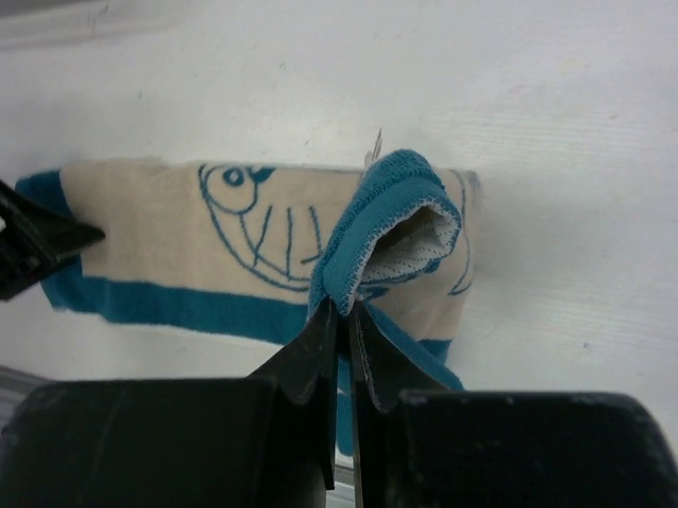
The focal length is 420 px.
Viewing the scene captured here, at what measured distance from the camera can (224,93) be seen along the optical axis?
1.255 ft

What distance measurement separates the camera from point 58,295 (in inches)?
18.82

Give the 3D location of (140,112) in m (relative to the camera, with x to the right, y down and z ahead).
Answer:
(-0.208, -0.149, 0.414)

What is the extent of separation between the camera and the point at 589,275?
0.317 meters

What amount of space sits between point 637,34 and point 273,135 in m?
0.284

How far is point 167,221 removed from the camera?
42.7 centimetres

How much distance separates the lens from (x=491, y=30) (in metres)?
0.307

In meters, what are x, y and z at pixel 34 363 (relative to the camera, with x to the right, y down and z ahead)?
(-0.406, 0.134, 0.534)

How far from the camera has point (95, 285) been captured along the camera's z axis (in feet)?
1.520

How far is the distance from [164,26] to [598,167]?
0.397 meters

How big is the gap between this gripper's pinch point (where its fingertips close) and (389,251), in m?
0.038

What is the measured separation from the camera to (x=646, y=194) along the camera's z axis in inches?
11.66

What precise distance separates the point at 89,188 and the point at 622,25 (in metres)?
0.499

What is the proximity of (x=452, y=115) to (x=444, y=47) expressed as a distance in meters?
0.052

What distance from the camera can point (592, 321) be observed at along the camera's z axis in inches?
12.68

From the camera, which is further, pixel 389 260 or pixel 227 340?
pixel 227 340

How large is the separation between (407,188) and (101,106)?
418 mm

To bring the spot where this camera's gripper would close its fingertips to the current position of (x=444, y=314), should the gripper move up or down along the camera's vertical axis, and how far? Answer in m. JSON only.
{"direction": "down", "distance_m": 0.027}

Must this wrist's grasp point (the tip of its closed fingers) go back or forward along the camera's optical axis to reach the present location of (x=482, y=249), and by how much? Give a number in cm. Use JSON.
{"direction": "forward", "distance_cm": 18.8}

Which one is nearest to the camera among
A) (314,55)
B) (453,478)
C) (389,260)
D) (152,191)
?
(453,478)

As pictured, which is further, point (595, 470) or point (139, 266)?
point (139, 266)

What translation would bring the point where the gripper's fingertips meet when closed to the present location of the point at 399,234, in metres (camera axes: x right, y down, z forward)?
(0.023, -0.029, 0.024)

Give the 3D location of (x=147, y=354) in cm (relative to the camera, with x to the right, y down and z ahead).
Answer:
(-22.7, 10.6, 47.0)

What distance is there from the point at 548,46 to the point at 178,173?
1.118 feet

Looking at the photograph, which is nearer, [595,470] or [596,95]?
[595,470]

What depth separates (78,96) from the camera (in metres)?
0.434

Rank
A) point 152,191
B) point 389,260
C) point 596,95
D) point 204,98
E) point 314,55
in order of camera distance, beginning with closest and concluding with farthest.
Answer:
point 389,260
point 596,95
point 314,55
point 204,98
point 152,191
